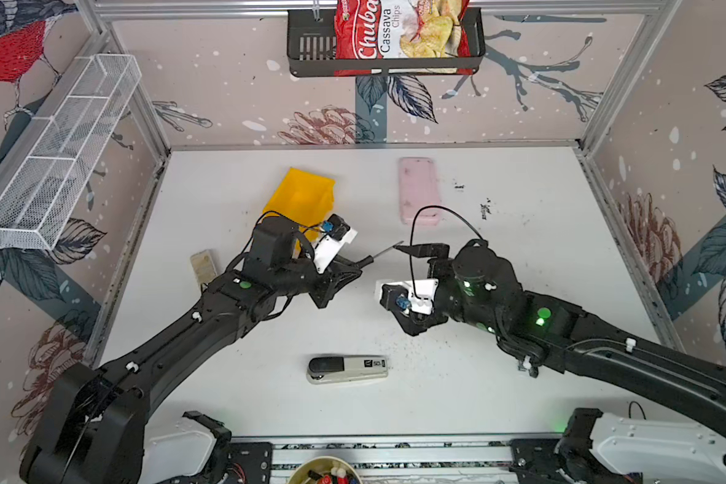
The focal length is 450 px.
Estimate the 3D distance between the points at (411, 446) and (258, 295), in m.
0.415
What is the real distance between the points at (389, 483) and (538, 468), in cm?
24.9
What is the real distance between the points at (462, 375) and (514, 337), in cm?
34.0
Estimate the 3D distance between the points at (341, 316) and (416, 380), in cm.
19.0
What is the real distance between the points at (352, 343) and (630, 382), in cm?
51.4
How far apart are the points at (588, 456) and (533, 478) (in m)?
0.147
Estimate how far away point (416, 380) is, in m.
0.847
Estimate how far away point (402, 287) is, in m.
0.626
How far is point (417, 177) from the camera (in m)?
1.154
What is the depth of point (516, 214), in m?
1.089
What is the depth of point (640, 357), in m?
0.488
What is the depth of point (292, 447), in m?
0.779
